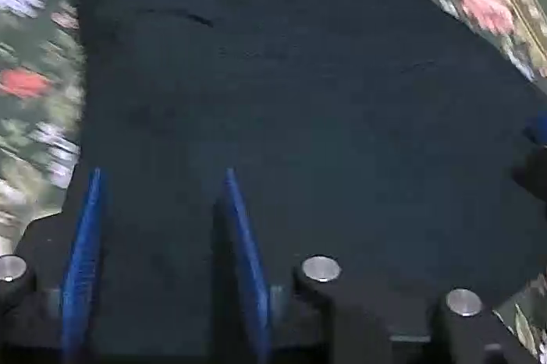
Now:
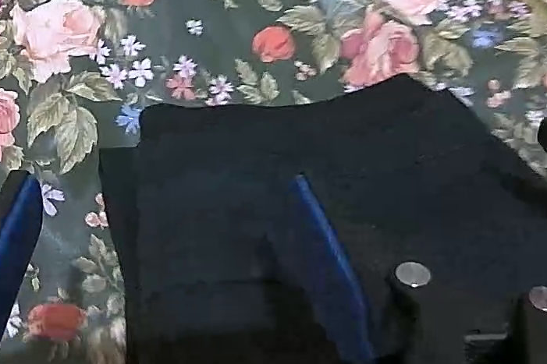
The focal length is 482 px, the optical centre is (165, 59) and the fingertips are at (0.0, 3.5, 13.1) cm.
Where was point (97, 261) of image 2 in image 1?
[66, 49]
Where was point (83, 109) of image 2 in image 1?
out of view
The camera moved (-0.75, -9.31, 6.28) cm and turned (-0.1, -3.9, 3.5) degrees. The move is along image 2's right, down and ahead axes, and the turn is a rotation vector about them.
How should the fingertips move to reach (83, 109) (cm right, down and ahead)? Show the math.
Same point in image 1: out of view, so can't triangulate
Estimated depth ≈ 24.7 cm
Right of the camera = (x − centre x) × depth / focal length = (83 − 165) × 24.7 / 482 = -4.2 cm
Down from the camera = (y − centre y) × depth / focal length = (109 − 59) × 24.7 / 482 = 2.6 cm
From the fingertips = (right, down, depth) − fingertips = (-4.2, 2.6, 24.7) − (0.0, 3.5, 13.1) = (-4.2, -0.9, 11.6) cm
Between the fingers? no
